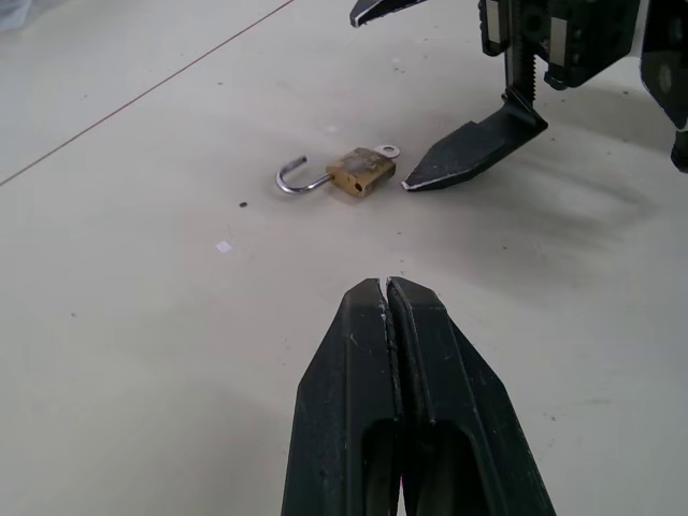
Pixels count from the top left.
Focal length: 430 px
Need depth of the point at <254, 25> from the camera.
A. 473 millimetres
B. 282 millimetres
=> B.
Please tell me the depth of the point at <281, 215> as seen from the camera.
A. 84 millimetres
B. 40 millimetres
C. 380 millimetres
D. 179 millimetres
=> D.
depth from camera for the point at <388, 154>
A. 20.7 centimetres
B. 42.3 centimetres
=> A.
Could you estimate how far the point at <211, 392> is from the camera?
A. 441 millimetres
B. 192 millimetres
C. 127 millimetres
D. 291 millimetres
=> C.
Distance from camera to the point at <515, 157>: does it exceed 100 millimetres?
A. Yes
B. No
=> A.
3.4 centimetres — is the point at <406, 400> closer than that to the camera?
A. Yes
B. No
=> B.
